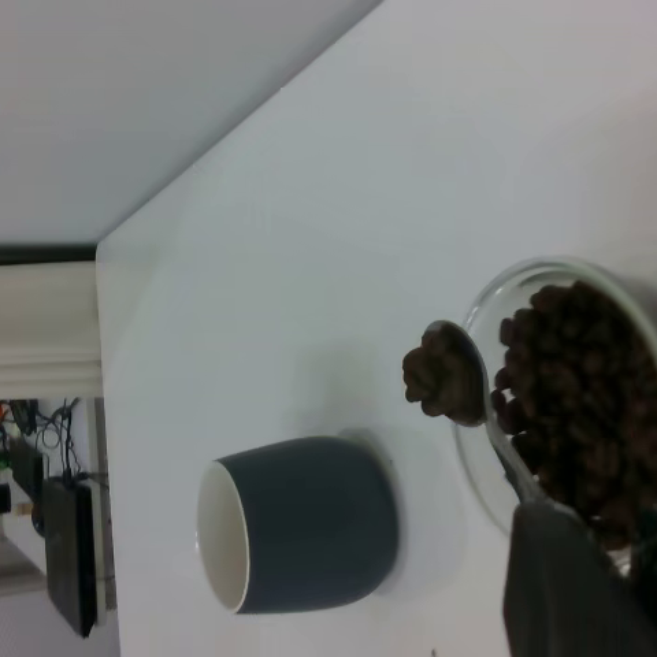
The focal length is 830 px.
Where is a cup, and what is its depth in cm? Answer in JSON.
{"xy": [297, 513], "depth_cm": 41.1}
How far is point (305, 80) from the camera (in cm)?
50.5
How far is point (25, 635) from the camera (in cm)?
270.4
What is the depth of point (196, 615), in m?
0.748
